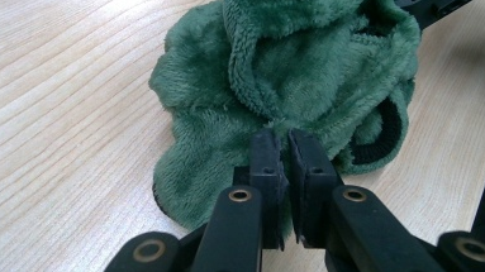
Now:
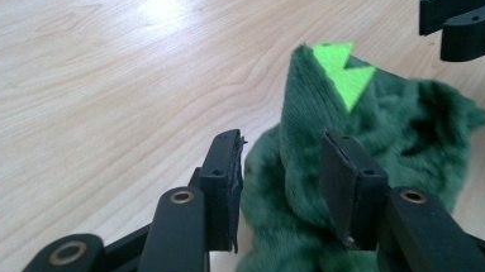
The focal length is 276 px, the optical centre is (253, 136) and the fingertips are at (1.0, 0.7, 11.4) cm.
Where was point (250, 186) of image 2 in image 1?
[168, 61]
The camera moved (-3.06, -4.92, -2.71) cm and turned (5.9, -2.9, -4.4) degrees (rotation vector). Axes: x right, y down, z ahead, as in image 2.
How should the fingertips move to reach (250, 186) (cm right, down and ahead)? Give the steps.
Same point in image 1: (168, 61)
Lens distortion: small
Corrected for the turn = (168, 61) rotated by (-5.9, 2.9, 4.4) degrees = (190, 86)
Disparity in y = 86 - 186 = -100 px
Pixels from centre = 86 - 136 = -50 px
Depth = (focal length * move down - pixels from centre * move ahead) / disparity = (276 * (-4.92) - (-50) * (-2.71)) / (-100) = (-1357.92 - 135.5) / (-100) = -1493.42 / (-100) = 14.9 cm
Right of the camera = (x - centre x) * depth / focal length = (250 - 253) * 14.9 / 276 = -0.2 cm
Down from the camera = (y - centre y) * depth / focal length = (186 - 136) * 14.9 / 276 = 2.7 cm
From the fingertips = (right, down, depth) - fingertips = (-0.2, 2.7, 14.9) - (1.0, 0.7, 11.4) = (-1.2, 2.0, 3.5) cm
Between the fingers? no
